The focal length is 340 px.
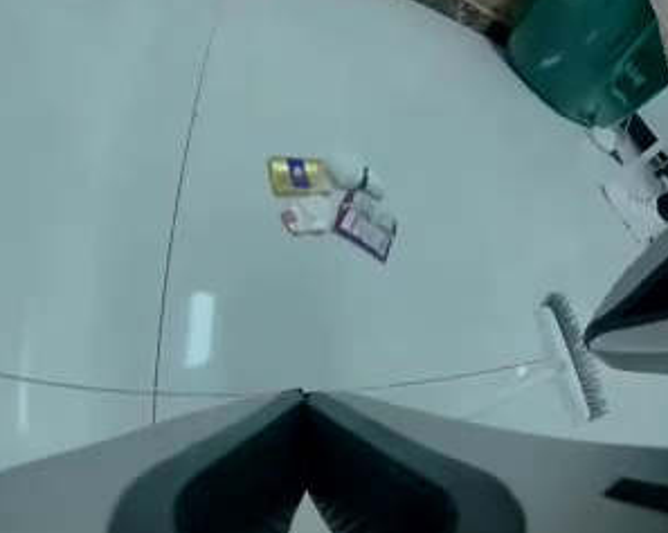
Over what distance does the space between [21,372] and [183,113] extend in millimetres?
413

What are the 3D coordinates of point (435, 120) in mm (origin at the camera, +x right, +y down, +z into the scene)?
(252, -350, 762)

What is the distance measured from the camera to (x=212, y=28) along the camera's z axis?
1.891 ft

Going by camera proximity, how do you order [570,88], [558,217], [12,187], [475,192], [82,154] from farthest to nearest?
[570,88], [558,217], [475,192], [82,154], [12,187]

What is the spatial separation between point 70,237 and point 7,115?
0.24 meters

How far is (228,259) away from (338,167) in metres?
0.23

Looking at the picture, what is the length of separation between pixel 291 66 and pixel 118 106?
14.41 inches

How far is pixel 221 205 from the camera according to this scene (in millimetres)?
427

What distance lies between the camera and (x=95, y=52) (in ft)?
1.40

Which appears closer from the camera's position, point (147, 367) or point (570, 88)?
point (147, 367)

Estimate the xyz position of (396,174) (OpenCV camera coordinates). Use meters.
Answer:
(0.118, -0.168, 0.604)

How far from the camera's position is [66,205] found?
1.086 feet

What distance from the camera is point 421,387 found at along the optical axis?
0.45 m

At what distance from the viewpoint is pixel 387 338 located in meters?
0.46

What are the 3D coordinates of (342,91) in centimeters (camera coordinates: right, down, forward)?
(2.3, -37.0, 65.4)

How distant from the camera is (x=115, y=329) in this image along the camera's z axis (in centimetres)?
31.5

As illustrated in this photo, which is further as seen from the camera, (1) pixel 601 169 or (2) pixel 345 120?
(1) pixel 601 169

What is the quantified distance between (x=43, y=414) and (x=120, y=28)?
65.5 centimetres

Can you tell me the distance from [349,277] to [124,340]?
0.29 meters

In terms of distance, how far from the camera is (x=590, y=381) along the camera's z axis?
58.0 cm

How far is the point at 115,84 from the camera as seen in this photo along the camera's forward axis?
0.42 metres

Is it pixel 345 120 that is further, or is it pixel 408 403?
pixel 345 120

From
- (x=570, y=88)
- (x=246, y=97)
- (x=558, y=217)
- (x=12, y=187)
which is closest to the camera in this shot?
(x=12, y=187)
